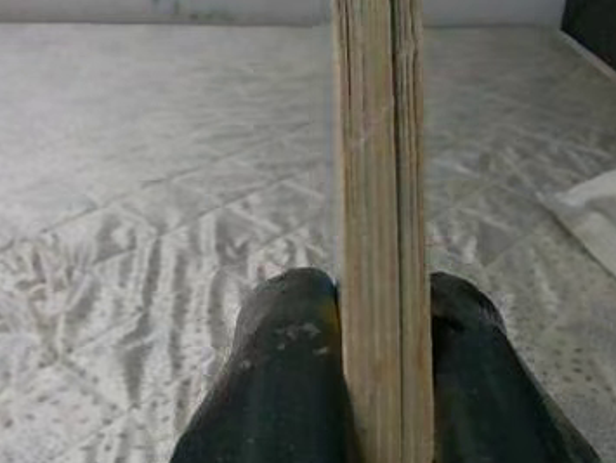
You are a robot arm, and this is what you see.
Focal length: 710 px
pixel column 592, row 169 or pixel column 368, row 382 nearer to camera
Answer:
Pixel column 368, row 382
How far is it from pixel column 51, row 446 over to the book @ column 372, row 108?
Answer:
About 0.517 metres
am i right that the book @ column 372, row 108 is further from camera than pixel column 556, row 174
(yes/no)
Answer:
No
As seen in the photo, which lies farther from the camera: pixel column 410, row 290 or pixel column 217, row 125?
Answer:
Pixel column 217, row 125
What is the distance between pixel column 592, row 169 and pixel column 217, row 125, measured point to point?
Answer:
About 0.511 metres
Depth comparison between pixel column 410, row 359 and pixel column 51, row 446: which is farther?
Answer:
Pixel column 51, row 446
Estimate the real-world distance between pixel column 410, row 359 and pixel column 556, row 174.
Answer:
About 0.906 metres
